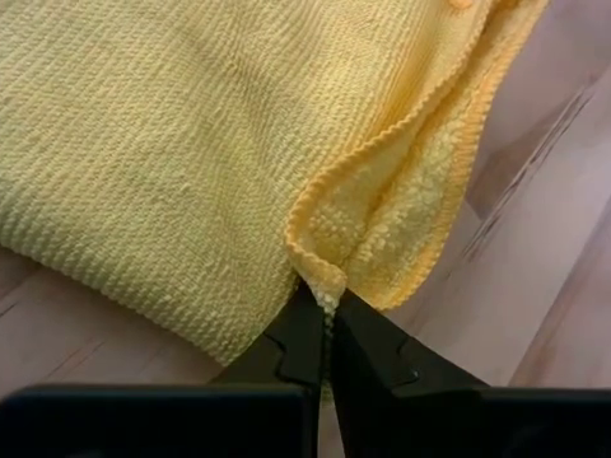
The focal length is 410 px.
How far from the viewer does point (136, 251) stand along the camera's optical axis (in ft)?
0.287

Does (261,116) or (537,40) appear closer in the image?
(261,116)

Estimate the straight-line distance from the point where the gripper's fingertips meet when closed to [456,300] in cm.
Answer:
4.6

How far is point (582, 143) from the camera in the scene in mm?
167

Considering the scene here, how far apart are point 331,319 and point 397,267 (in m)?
0.032

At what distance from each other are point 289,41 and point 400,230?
0.060 m

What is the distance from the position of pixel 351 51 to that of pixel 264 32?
0.026m

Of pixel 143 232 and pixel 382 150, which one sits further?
pixel 382 150

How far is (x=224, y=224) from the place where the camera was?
0.098 meters

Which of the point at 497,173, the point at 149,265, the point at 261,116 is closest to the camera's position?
the point at 149,265

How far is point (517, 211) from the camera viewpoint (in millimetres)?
146

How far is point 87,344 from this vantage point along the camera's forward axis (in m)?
0.085

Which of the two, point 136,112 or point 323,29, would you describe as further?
point 323,29

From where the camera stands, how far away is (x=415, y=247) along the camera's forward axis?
0.114m

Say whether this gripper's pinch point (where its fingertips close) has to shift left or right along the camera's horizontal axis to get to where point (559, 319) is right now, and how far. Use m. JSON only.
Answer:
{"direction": "right", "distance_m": 0.084}

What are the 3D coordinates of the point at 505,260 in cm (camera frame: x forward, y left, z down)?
(14.1, -6.8, 1.1)

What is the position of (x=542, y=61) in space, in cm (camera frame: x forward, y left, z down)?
(16.4, -9.3, -6.6)

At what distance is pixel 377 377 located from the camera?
2.51 inches

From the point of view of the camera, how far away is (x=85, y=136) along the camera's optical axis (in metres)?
0.089

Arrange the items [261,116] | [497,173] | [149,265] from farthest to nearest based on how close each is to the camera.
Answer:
[497,173], [261,116], [149,265]

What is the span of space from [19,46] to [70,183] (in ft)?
0.107

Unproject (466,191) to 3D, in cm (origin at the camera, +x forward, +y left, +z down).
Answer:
(13.9, -5.4, -1.3)

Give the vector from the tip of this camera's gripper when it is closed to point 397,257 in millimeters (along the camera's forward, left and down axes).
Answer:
(2, -18, -12)

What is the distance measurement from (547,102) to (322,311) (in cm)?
13.4

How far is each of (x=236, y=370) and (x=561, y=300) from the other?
13.7cm

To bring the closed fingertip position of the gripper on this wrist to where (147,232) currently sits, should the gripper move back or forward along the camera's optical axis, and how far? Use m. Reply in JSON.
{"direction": "back", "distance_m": 0.021}

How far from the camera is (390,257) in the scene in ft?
0.363
